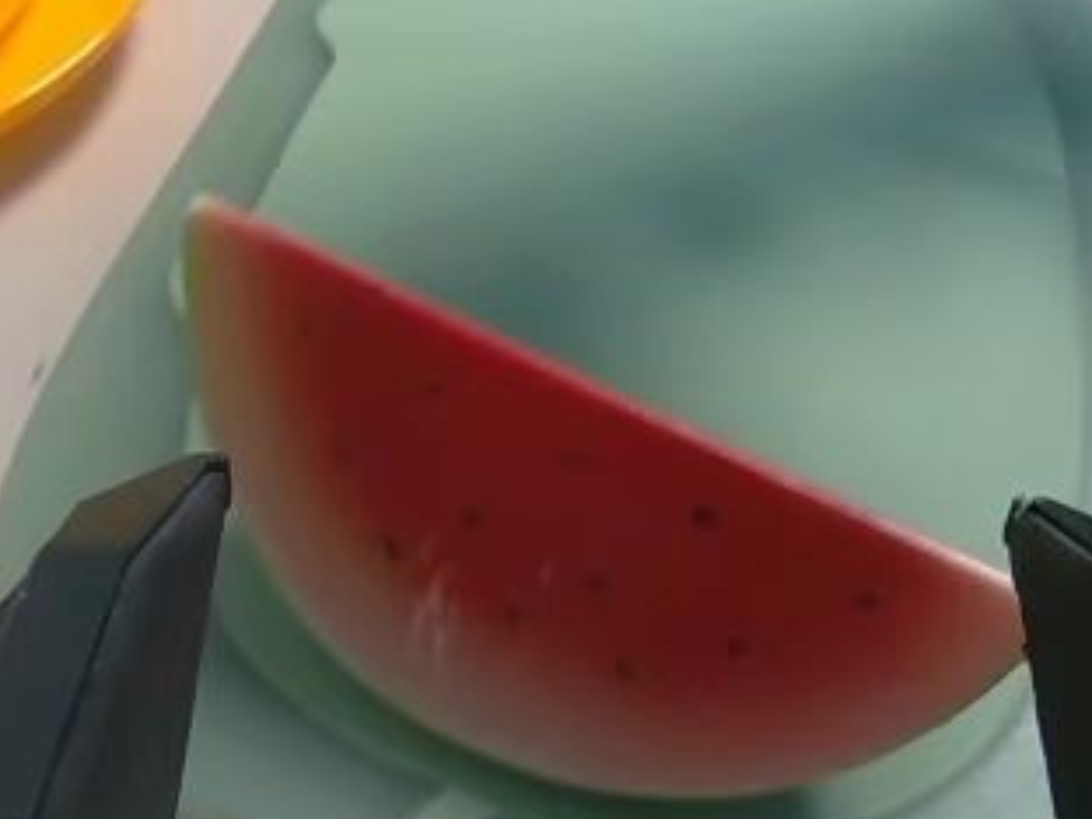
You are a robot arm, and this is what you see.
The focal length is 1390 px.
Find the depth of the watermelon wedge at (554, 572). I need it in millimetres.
193 millimetres

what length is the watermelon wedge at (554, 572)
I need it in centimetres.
11 centimetres

